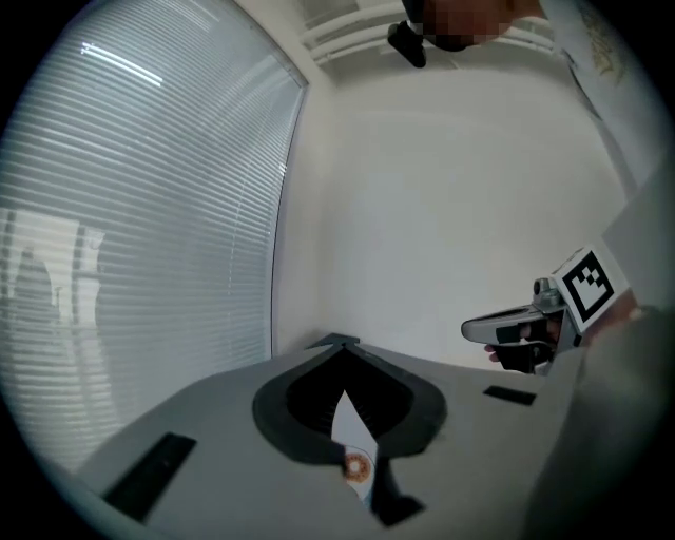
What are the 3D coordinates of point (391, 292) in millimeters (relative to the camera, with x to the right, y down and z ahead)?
(228, 102, 659)

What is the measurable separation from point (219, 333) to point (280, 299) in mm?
245

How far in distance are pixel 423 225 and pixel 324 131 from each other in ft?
2.862

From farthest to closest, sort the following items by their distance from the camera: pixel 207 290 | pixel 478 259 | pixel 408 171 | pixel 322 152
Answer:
pixel 322 152 → pixel 408 171 → pixel 478 259 → pixel 207 290

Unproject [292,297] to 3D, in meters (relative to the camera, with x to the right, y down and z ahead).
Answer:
(-0.190, 0.121, 0.642)

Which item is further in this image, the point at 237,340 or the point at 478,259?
the point at 478,259

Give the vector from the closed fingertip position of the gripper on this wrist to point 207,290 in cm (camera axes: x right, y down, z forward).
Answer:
(-37.0, 0.7, 25.5)

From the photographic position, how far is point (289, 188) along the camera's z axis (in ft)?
2.042

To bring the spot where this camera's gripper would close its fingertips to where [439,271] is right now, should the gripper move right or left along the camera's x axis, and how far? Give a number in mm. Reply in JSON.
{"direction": "right", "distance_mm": 401}

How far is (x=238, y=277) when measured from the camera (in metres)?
0.456

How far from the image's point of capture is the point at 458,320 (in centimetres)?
53.1

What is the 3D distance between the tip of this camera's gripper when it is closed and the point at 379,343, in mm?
636

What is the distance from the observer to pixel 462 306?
20.86 inches

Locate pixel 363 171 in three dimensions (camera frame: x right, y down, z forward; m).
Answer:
(0.132, -0.520, 0.764)

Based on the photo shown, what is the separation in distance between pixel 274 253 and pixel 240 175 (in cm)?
30.2

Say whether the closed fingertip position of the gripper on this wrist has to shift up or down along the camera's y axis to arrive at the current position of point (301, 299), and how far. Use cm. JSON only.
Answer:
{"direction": "down", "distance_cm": 8.0}

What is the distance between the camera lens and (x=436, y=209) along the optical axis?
1.983 feet

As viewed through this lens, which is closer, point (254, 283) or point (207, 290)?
point (207, 290)

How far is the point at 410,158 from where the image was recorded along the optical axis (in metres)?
0.661

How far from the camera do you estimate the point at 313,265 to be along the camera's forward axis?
0.777m

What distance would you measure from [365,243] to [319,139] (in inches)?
27.59

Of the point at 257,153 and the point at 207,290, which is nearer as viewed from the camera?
the point at 207,290

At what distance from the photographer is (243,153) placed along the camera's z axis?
0.430m

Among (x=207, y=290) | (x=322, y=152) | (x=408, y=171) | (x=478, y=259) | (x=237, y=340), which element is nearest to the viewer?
(x=207, y=290)

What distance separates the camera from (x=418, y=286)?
0.615 metres

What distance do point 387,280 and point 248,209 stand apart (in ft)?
1.991

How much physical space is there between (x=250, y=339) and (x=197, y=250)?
12.87 inches
